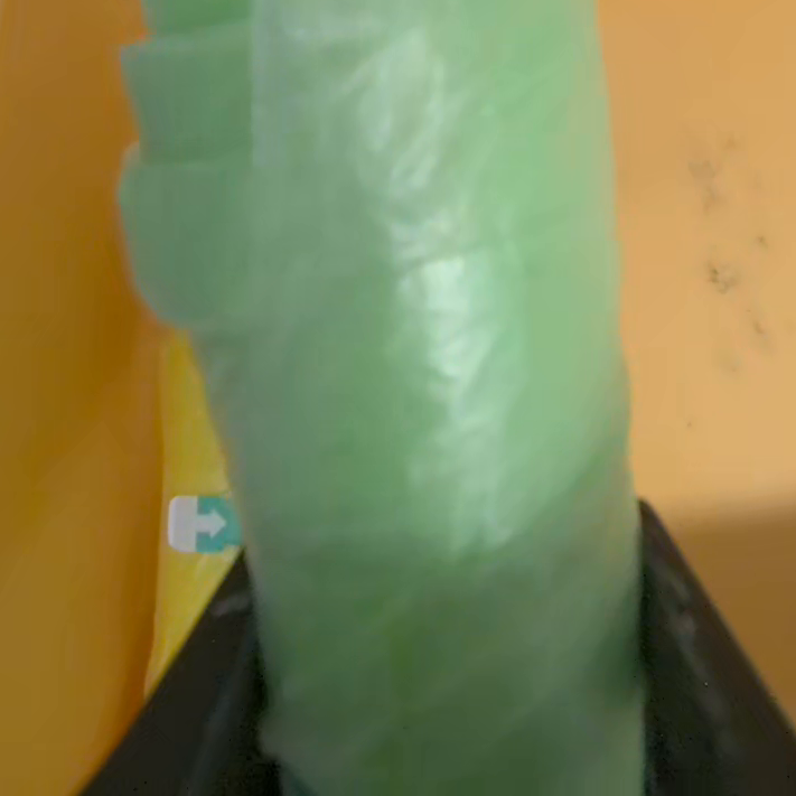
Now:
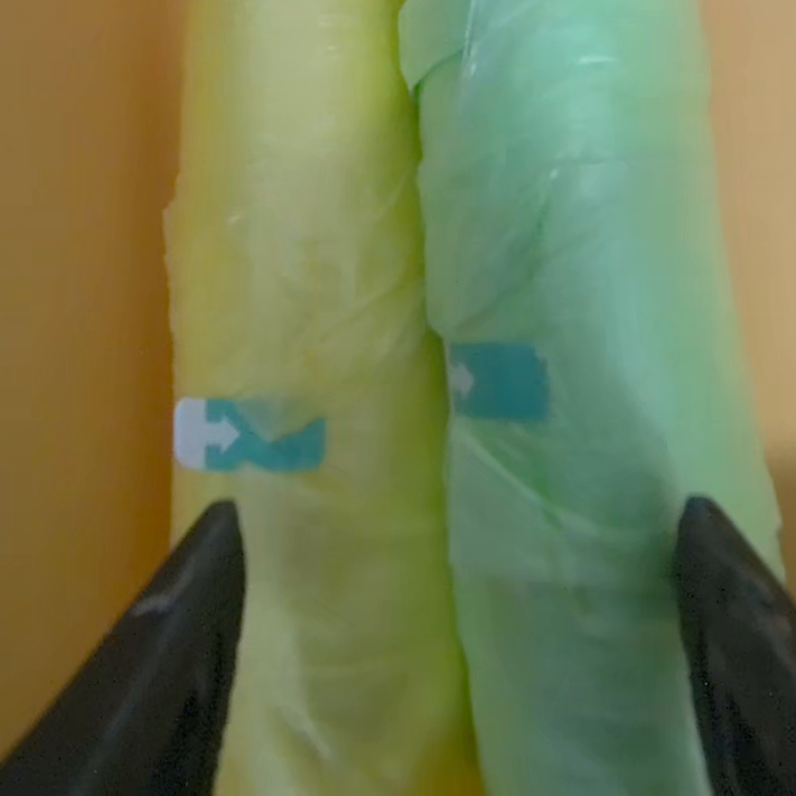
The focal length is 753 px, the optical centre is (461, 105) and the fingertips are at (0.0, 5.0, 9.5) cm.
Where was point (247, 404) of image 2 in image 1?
[230, 500]
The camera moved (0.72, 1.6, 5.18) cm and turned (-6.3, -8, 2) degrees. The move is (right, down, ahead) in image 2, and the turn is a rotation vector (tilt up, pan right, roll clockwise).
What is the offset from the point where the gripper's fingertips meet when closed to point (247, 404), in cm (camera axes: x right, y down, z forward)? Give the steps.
Same point in image 1: (230, 500)
Lens distortion: small
With the camera's turn undone = (230, 500) rotated by (6.3, 8, -2) degrees = (361, 395)
Parallax in x = 361 − 247 = 114 px
Pixels from centre = 361 − 461 = -100 px
Depth = (focal length × move right − pixels from centre × move ahead) / parallax = (753 × 0.72 − (-100) × 5.18) / 114 = (542.16 − (-518)) / 114 = 1060.16 / 114 = 9.3 cm
Right of the camera ≈ -2.6 cm
Down from the camera ≈ 3.5 cm
Offset = (right, down, depth) − fingertips = (-2.6, 3.5, 9.3) − (0.0, 5.0, 9.5) = (-2.6, -1.5, -0.2) cm
Between the fingers? maybe
